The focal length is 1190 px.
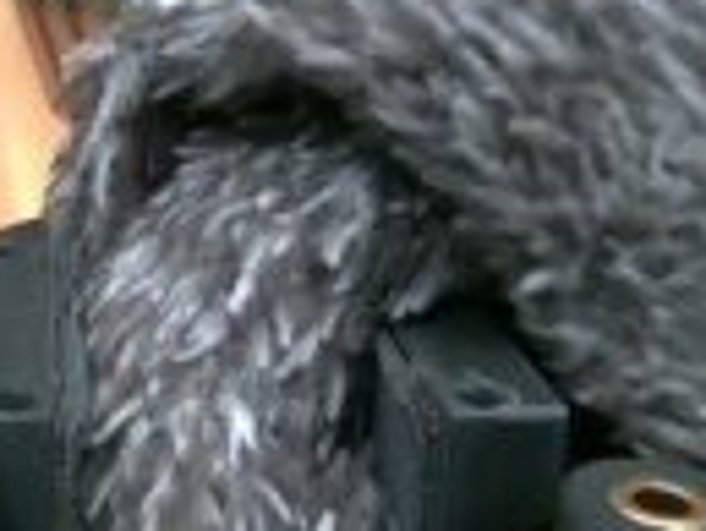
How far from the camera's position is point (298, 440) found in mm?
76

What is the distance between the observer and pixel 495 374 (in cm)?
7.6

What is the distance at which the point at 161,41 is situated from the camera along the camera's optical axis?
0.08m

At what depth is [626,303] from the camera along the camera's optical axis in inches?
3.17

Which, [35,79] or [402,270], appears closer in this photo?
[402,270]

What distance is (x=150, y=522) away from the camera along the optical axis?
72 millimetres

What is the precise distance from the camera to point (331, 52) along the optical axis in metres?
0.08

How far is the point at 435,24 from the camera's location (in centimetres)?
7.8

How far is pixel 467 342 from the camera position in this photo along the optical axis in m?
0.08

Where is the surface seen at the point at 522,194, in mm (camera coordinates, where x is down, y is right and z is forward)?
(-4, 10, 78)

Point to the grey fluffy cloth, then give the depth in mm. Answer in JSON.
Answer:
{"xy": [577, 254], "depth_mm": 79}

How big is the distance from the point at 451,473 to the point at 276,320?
1.4cm

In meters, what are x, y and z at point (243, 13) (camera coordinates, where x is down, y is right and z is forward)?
(-0.017, -0.007, 0.078)

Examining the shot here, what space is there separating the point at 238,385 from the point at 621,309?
2.5 cm

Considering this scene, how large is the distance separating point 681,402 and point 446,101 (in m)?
0.02

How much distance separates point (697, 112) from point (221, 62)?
0.097ft
